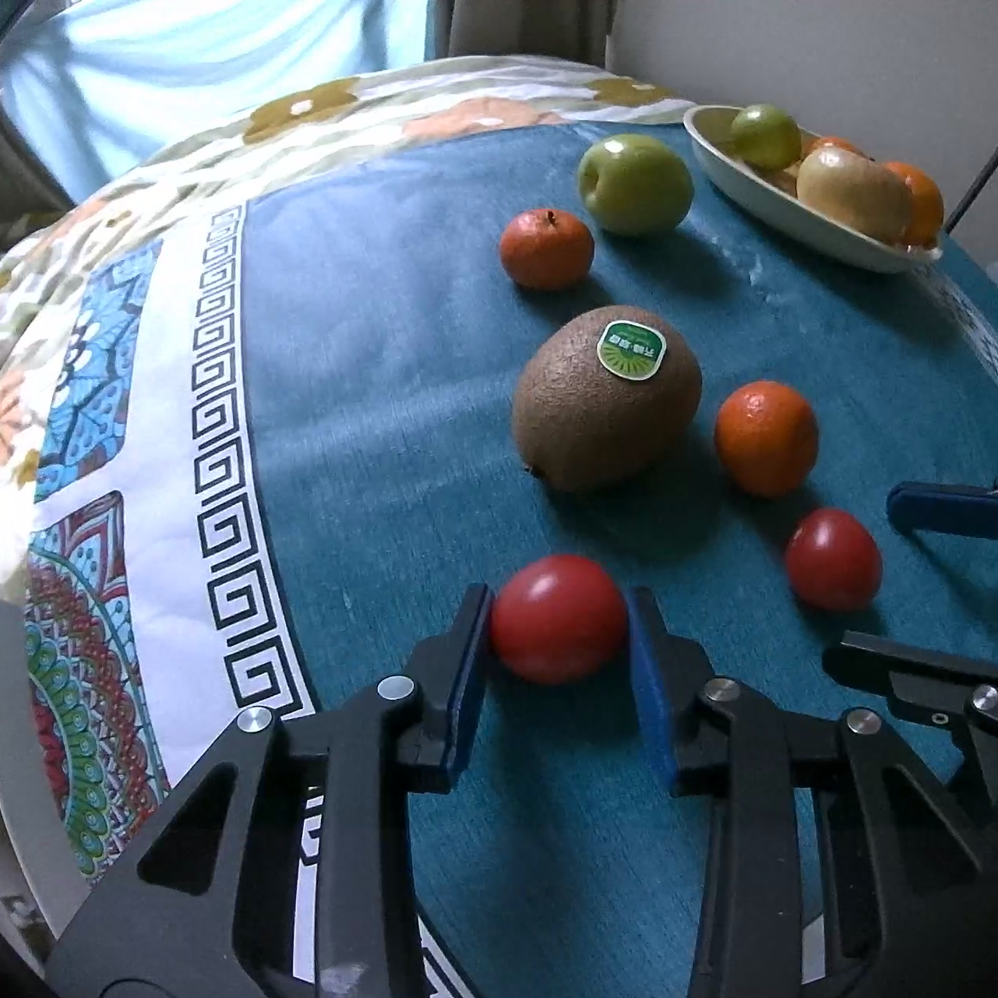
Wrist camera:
Let's figure out how wide the red tomato is.
around 3.3 centimeters
What's the straight distance from the bowl at pixel [782, 215] over to the green sticker at pixel [631, 352]?
around 17.0 centimeters
The green apple vs the bowl, which is nearer the lens?
the green apple
The red tomato at pixel [560, 620] from the green apple at pixel [634, 184], distance?
around 17.8 centimeters
